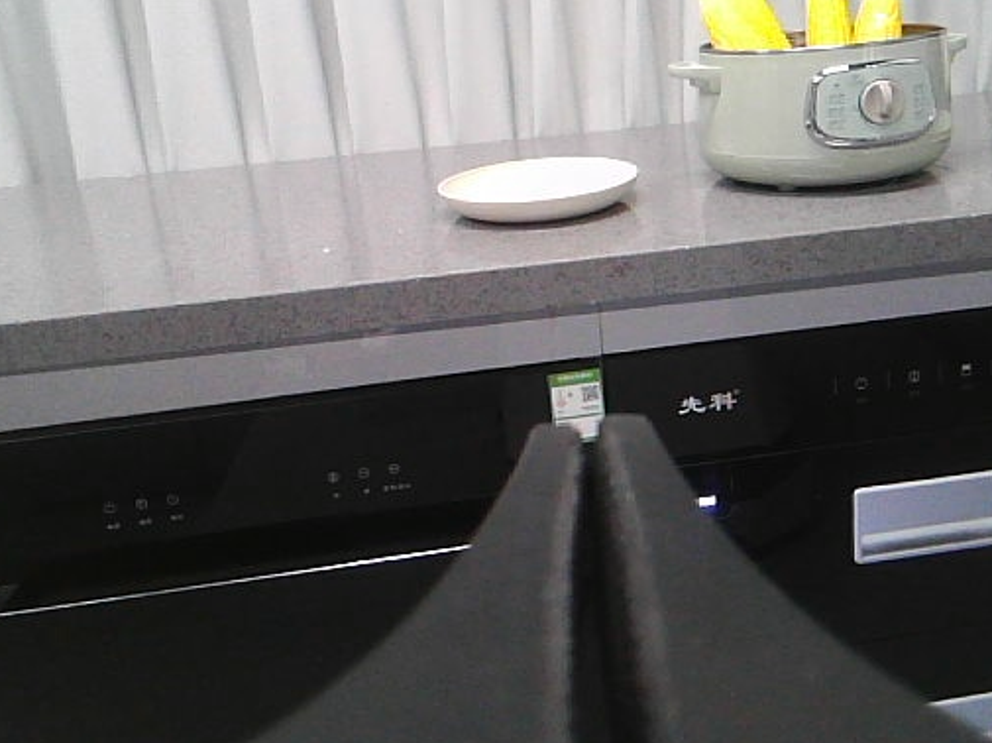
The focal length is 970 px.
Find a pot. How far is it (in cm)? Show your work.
Pixel: (804, 114)
Edges: (697, 122), (949, 97)
Span in pixels = √((949 − 697)² + (122 − 97)²) = 253 px
Actual span ≈ 23.1 cm
Distance from the camera = focal length × actual span / span in pixels = 970 × 23.1 / 253 = 88.6 cm
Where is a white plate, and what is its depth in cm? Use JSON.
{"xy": [501, 201], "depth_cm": 85.8}
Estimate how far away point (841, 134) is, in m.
0.857
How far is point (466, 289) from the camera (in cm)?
76.2
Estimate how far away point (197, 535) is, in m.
0.796
